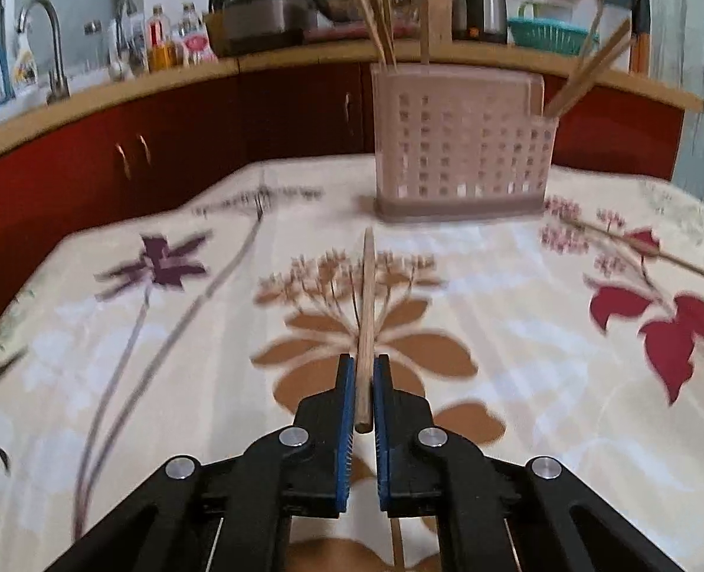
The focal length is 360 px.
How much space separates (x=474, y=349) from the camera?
0.209m

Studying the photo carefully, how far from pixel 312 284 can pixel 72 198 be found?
551mm

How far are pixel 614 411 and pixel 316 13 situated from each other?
1.221m

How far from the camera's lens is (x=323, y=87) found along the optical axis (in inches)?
30.29

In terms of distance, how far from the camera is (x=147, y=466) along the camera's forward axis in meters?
0.150

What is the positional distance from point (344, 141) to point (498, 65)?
40.7 cm

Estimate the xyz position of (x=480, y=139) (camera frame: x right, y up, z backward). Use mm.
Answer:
(114, 131, -294)

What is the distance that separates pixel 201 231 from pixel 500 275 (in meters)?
0.291

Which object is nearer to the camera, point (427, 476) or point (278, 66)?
point (427, 476)

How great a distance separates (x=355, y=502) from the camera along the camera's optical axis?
0.139m

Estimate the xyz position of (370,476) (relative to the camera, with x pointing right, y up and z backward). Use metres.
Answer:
(0.008, -0.086, -0.149)

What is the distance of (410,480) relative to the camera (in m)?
0.068

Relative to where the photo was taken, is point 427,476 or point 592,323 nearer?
point 427,476

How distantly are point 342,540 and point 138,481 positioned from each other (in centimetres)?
10.5

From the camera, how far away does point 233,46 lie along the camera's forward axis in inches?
35.10

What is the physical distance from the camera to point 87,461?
0.146m

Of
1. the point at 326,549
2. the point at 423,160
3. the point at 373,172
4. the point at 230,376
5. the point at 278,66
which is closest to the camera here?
the point at 326,549

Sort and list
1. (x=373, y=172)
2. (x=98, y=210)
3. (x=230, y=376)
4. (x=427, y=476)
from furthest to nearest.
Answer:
1. (x=98, y=210)
2. (x=373, y=172)
3. (x=230, y=376)
4. (x=427, y=476)

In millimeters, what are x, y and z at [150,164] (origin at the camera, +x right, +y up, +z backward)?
(-430, 253, -656)

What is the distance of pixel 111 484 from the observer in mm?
138

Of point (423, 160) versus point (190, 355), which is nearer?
point (190, 355)

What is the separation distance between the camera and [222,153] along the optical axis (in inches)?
33.78

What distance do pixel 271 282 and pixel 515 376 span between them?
186 mm
